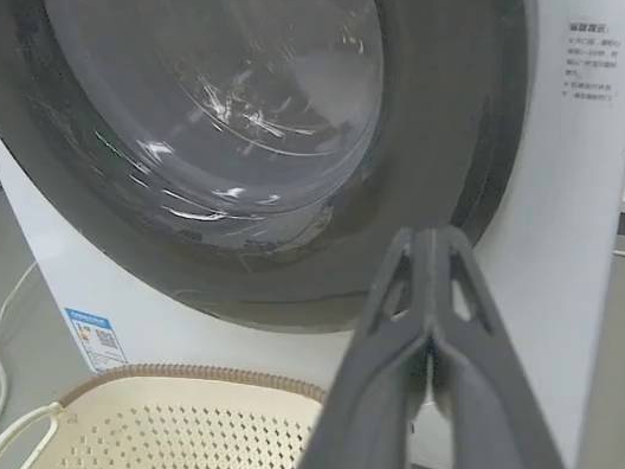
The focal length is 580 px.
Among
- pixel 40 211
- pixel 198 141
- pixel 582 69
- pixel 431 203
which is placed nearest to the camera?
pixel 582 69

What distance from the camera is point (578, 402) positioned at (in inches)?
18.12

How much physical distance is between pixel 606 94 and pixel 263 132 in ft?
0.959

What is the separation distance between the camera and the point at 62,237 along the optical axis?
670 millimetres

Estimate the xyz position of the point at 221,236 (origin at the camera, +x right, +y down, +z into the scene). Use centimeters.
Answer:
(-7.3, 0.1, 50.0)

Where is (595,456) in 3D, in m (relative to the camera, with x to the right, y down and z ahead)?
(0.315, 0.251, 0.614)

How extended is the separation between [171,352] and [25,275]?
538 mm

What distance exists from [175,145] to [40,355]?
20.19 inches

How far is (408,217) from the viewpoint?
387 millimetres

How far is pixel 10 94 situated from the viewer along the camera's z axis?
1.757 ft

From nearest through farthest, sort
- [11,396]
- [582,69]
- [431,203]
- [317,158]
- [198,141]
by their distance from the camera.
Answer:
[582,69]
[431,203]
[317,158]
[198,141]
[11,396]

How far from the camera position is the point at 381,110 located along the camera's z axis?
37.3 centimetres

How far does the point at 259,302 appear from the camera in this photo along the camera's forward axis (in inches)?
19.81

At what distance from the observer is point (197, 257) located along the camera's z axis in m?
0.519

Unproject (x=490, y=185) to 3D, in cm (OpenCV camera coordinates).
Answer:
(10.5, -2.9, 33.4)

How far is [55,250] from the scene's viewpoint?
690 mm

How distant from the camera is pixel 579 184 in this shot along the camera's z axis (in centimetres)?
35.6

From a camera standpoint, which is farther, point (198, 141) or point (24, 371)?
point (24, 371)

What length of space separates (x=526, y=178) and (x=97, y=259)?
472 mm

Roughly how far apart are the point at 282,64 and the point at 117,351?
445 millimetres

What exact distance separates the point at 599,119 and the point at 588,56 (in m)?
0.040

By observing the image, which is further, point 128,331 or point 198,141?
point 128,331

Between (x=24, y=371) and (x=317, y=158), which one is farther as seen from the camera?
(x=24, y=371)
